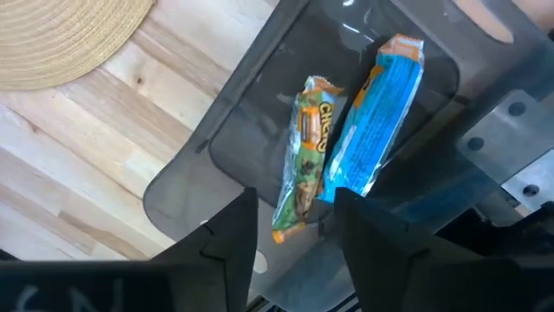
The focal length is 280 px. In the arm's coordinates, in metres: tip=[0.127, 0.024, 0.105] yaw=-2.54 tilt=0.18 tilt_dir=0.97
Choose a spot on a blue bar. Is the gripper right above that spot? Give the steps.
Blue bar: pixel (372, 122)
Where the gripper would land: (312, 132)
Error right in the picture ≈ 0.037 m
Error up in the picture ≈ 0.008 m
Picture right, in the arm's axes = (cos(yaw), sin(yaw)) = (cos(-2.54), sin(-2.54)) = (-0.824, -0.566)
Picture up, in the arm's axes = (-sin(yaw), cos(yaw)) = (0.566, -0.824)
Move = error right · picture right + error up · picture up = 0.037 · (-0.824, -0.566) + 0.008 · (0.566, -0.824) = (-0.026, -0.028) m
Goal = tip + move = (0.127, 0.024) + (-0.026, -0.028) = (0.101, -0.004) m
Distance to move = √((-0.026)² + (-0.028)²) = 0.038 m
Lined up (within 0.02 m)? 0.038 ≥ 0.02, so no
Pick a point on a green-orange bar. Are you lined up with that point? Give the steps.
Green-orange bar: pixel (303, 165)
Where the gripper would land: (312, 132)
Error right in the picture ≈ -0.005 m
Error up in the picture ≈ -0.025 m
Picture right, in the arm's axes = (cos(yaw), sin(yaw)) = (cos(-2.54), sin(-2.54)) = (-0.824, -0.566)
Picture up, in the arm's axes = (-sin(yaw), cos(yaw)) = (0.566, -0.824)
Move = error right · picture right + error up · picture up = -0.005 · (-0.824, -0.566) + (-0.025) · (0.566, -0.824) = (-0.010, 0.023) m
Goal = tip + move = (0.127, 0.024) + (-0.010, 0.023) = (0.117, 0.047) m
Distance to move = √((-0.010)² + 0.023²) = 0.025 m
Lined up (within 0.02 m)? 0.025 ≥ 0.02, so no
